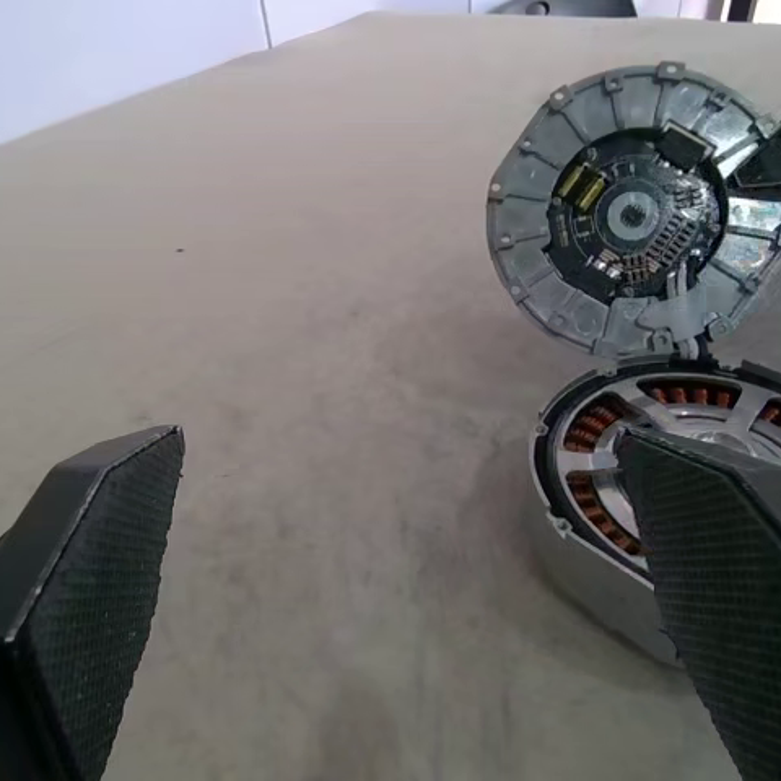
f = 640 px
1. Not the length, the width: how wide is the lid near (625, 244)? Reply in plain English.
It's about 8.0 cm across.
